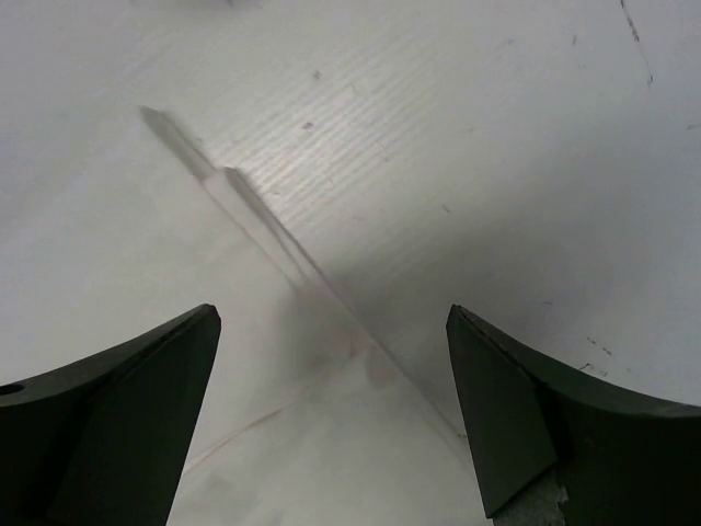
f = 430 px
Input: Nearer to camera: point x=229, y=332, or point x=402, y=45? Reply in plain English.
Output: That's point x=402, y=45.
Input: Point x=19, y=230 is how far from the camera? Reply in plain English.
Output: Approximately 21.1 cm.
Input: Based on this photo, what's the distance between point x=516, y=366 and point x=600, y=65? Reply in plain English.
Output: Best guess: 15.4 cm.
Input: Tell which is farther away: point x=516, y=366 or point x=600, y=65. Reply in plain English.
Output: Point x=600, y=65.
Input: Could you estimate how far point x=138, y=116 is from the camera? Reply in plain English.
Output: Its depth is about 19.7 cm.
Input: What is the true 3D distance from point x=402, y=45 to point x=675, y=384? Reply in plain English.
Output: Best guess: 20.1 cm.
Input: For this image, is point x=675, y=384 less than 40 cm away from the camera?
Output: Yes.
